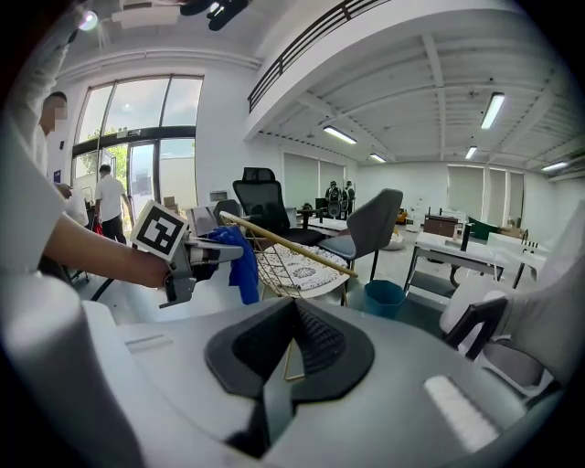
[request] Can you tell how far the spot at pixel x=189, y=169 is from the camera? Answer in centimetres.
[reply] 278.3 cm
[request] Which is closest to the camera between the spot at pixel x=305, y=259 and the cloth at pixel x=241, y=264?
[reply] The cloth at pixel x=241, y=264
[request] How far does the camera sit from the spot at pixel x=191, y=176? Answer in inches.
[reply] 112.0 in
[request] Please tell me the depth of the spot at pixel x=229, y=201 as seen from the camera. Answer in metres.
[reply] 2.047 m
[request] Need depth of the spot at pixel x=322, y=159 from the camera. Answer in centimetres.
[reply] 472.8 cm
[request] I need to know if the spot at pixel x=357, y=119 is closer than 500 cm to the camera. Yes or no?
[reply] Yes
